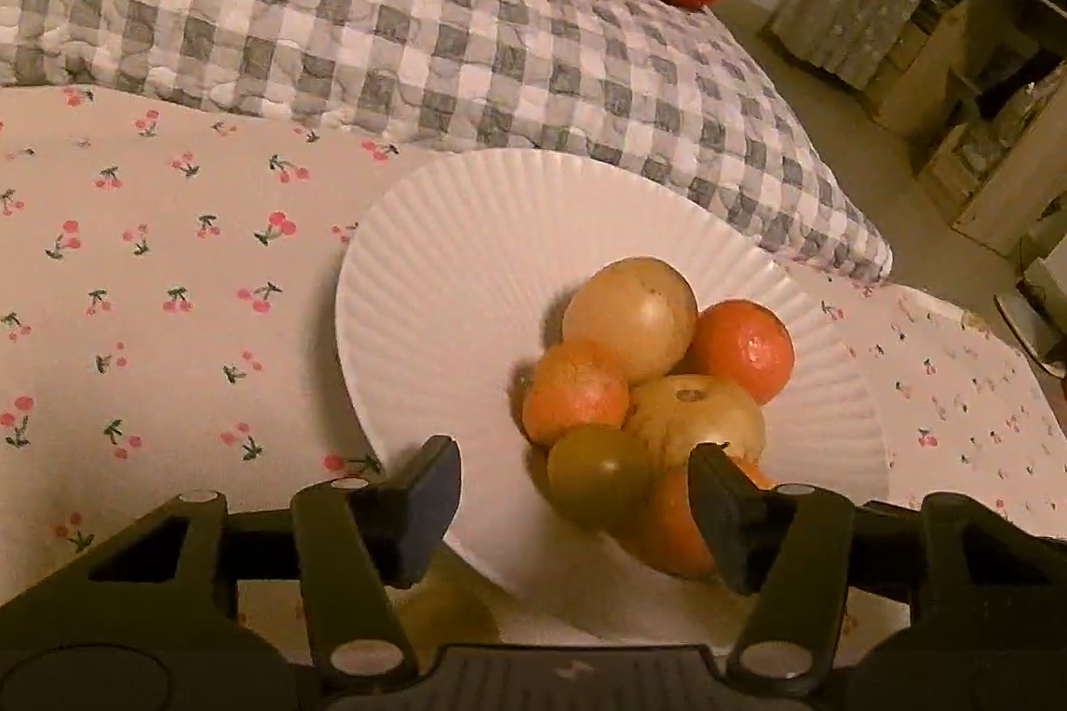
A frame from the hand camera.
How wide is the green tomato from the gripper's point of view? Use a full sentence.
For the green tomato, the width is 1.2 inches.
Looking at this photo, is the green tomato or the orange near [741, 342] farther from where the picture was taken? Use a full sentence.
Comparing the green tomato with the orange near [741, 342], the object at greater depth is the orange.
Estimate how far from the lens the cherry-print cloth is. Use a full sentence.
The camera is separated from the cherry-print cloth by 8.1 inches.
